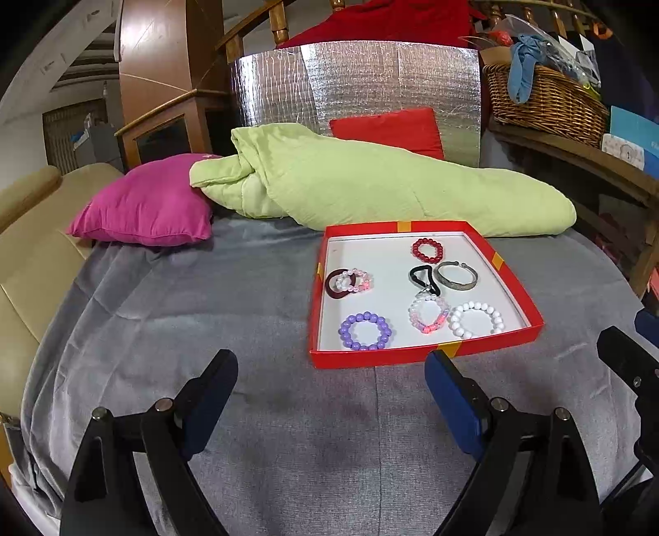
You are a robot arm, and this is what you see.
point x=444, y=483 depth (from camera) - 13.8 cm
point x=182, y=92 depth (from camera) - 58.6 cm
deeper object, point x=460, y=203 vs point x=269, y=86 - point x=269, y=86
